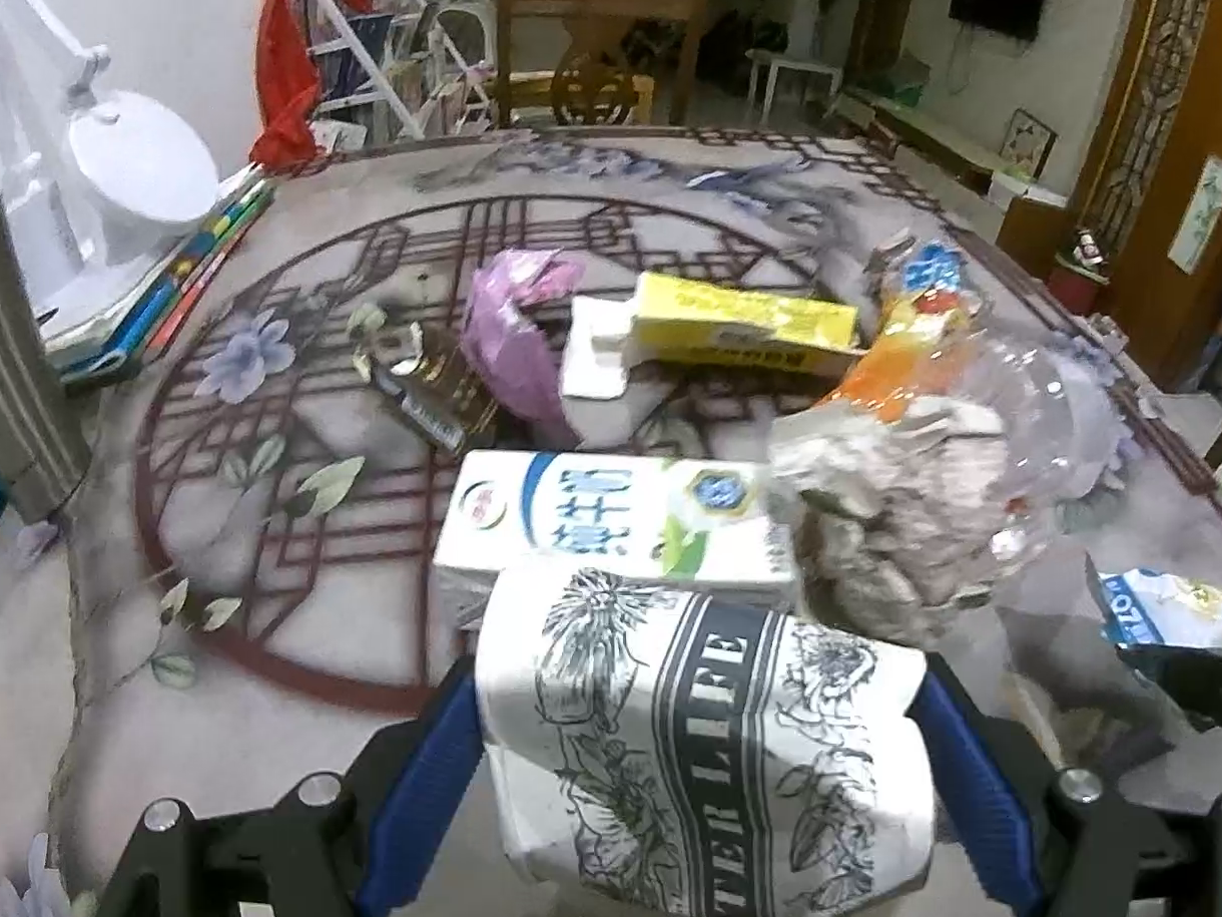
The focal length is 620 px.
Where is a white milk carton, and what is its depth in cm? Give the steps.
Pixel: (605, 522)
Opposite edges: (440, 539), (775, 522)
Apparent size = sqrt((775 - 440)^2 + (539 - 522)^2) = 335 px
True size: about 10.6 cm
Distance from the camera = focal length * true size / apparent size = 620 * 10.6 / 335 = 19.6 cm
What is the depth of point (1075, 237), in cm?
205.8
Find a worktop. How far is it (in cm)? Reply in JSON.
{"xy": [204, 772], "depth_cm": 14.3}
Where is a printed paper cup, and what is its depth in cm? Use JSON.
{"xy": [706, 753], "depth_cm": 9.2}
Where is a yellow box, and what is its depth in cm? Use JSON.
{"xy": [746, 332], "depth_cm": 27.1}
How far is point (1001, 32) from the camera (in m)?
2.217
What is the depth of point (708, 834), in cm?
9.5
